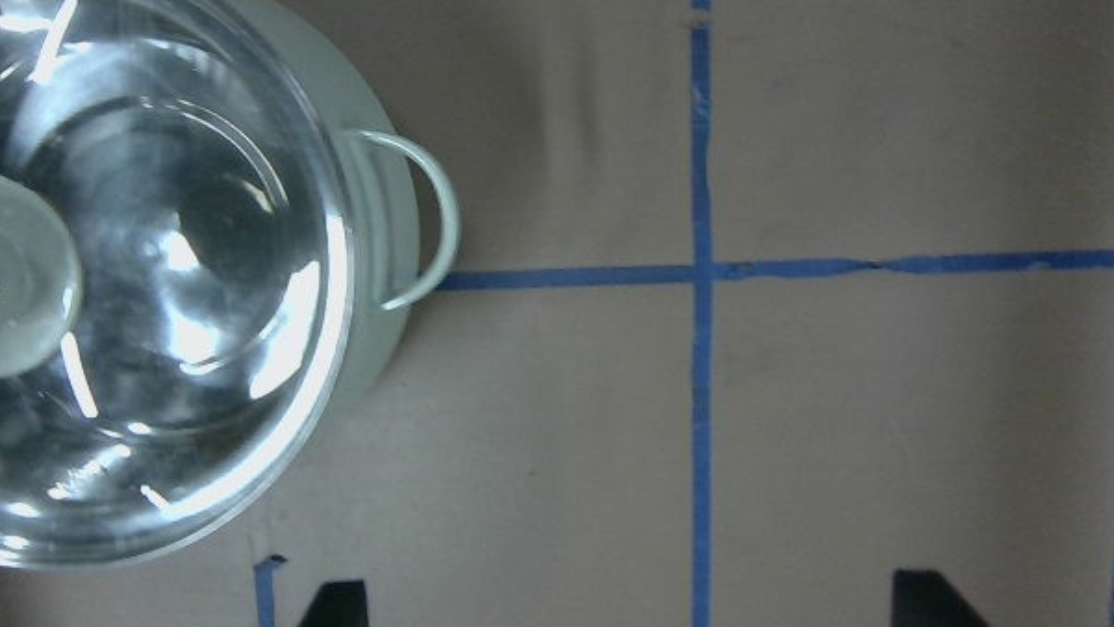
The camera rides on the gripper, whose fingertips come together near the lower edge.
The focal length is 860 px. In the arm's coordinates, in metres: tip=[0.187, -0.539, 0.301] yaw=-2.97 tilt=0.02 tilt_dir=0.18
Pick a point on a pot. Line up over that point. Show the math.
Pot: pixel (191, 227)
Spot straight below the gripper: (594, 341)
Gap right in the picture ≈ -0.192 m
Gap up in the picture ≈ 0.066 m
Picture right, in the arm's axes = (cos(yaw), sin(yaw)) = (cos(-2.97), sin(-2.97)) = (-0.985, -0.171)
Picture up, in the arm's axes = (-sin(yaw), cos(yaw)) = (0.171, -0.985)
Move = gap right * picture right + gap up * picture up = -0.192 * (-0.985, -0.171) + 0.066 * (0.171, -0.985) = (0.200, -0.032) m
Goal = tip + move = (0.187, -0.539) + (0.200, -0.032) = (0.387, -0.571) m
Length of the move = sqrt(0.200^2 + (-0.032)^2) = 0.203 m
Lined up before the move (within 0.02 m)? 0.203 >= 0.02, so no
